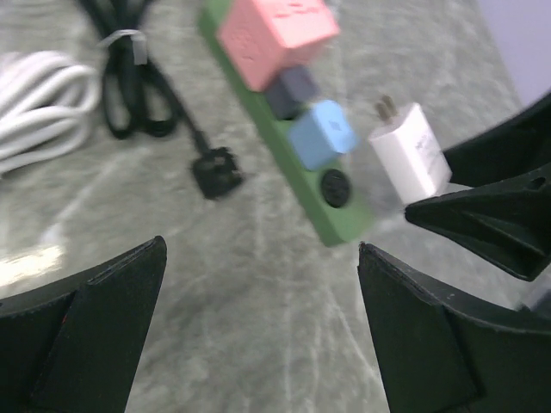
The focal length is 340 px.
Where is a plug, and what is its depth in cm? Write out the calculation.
Pixel: (217, 174)
Endpoints: (206, 152), (227, 194)
Size in pixels = √((227 - 206)² + (194 - 152)²) = 47 px
Actual size ≈ 3.6 cm
Distance from the camera = focal length × actual size / size in pixels = 340 × 3.6 / 47 = 26.0 cm
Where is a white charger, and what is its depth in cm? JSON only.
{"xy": [405, 144], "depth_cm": 20.3}
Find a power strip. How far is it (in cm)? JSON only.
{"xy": [337, 211], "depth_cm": 29.9}
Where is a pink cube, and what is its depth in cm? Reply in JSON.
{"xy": [267, 36], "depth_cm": 23.9}
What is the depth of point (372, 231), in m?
0.352
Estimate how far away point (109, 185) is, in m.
0.244
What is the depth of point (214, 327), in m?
0.256
